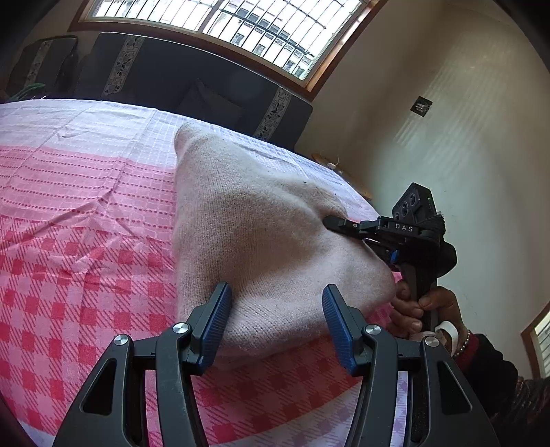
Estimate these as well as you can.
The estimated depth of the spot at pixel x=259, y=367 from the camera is 0.132m.
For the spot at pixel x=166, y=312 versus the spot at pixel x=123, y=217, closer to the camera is the spot at pixel x=166, y=312.
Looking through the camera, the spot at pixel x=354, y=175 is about 1.810m away.
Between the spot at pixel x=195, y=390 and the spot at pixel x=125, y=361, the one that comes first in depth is the spot at pixel x=125, y=361.
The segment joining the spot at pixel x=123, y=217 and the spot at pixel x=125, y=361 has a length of 0.150m.
